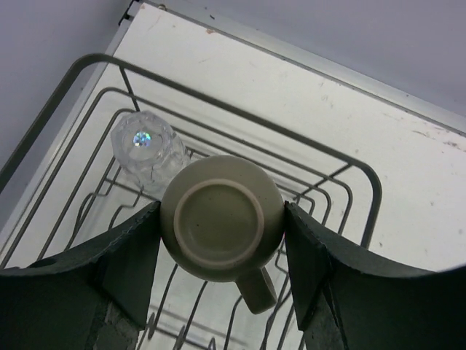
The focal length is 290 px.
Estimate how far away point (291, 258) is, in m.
0.102
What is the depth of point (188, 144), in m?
0.318
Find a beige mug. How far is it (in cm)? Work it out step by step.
Pixel: (222, 207)
Edges: (216, 280), (228, 156)
Size in the image = √((228 − 216)² + (280 − 156)²) = 125 px
Real size ≈ 5.7 cm
Depth = focal length × real size / size in the image = 290 × 5.7 / 125 = 13.2 cm
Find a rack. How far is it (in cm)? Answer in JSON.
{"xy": [206, 140], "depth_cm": 31.7}
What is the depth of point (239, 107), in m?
0.331
